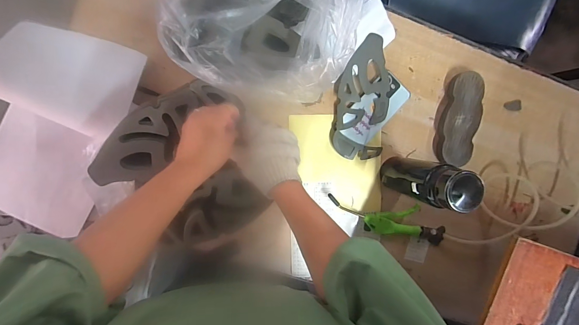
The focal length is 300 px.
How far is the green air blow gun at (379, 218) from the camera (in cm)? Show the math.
Edges: (334, 204), (444, 226)
True size ~ 24.1 cm
Size in pixels = sqrt((444 - 334)**2 + (226 - 204)**2) = 112 px
Distance = focal length * true size / size in pixels = 300 * 24.1 / 112 = 64.6 cm
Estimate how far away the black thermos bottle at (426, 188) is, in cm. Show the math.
Edges: (379, 171), (484, 194)
True size ~ 19.7 cm
Size in pixels = sqrt((484 - 379)**2 + (194 - 171)**2) = 107 px
Distance = focal length * true size / size in pixels = 300 * 19.7 / 107 = 55.2 cm
